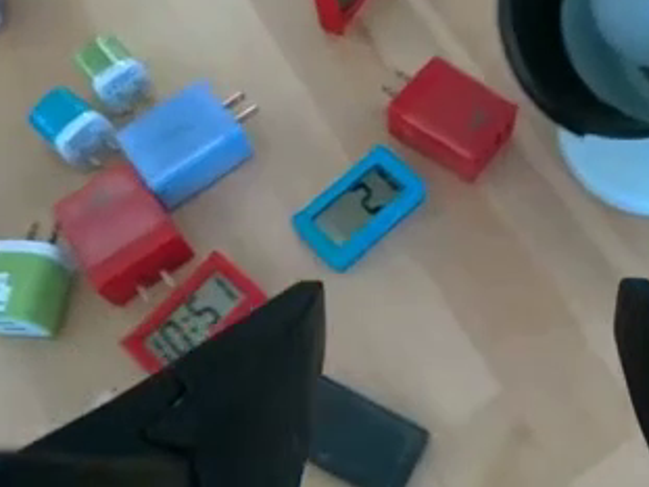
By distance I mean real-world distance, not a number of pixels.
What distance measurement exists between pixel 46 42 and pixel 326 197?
22.4cm

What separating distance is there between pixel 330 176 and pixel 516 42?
14.6 centimetres

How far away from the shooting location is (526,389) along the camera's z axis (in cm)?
31.0

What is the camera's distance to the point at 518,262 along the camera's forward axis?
0.34 meters

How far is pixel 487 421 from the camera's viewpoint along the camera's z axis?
30.7 centimetres

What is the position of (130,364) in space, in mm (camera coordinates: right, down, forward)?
(-92, 58, 347)

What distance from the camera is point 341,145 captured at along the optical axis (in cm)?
38.0

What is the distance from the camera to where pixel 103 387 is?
13.58 inches

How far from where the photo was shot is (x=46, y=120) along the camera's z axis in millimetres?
382

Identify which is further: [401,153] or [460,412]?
[401,153]

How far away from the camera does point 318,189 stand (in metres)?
0.37

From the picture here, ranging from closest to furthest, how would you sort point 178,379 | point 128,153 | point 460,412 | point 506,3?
point 178,379 < point 506,3 < point 460,412 < point 128,153

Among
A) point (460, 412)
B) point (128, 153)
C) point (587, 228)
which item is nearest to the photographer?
point (460, 412)

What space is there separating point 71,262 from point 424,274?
0.18 m

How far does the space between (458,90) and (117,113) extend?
197mm

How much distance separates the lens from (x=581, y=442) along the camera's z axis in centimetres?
29.6

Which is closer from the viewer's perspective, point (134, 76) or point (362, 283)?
point (362, 283)

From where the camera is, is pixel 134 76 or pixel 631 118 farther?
pixel 134 76

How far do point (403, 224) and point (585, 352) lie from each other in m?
0.11

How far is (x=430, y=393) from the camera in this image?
0.32 meters

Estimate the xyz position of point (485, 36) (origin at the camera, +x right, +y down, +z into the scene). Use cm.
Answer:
(9.8, -12.6, 39.6)

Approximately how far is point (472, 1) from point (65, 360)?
305 millimetres

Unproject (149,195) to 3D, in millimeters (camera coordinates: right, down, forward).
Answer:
(-87, -25, 356)
